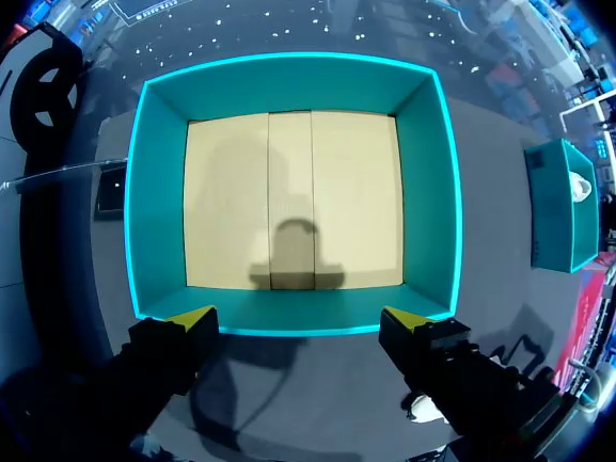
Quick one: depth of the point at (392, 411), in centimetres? Roughly 35.2 cm from the viewpoint.
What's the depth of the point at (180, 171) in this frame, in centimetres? The point at (180, 171) sits about 31.4 cm away.
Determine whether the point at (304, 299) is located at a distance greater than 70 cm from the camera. Nope.
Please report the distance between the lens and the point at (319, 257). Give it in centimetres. 33.5 cm or so.
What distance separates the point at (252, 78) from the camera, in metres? The point at (252, 78) sits about 0.230 m away.
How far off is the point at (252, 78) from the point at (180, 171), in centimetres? Best guess: 18.5 cm.
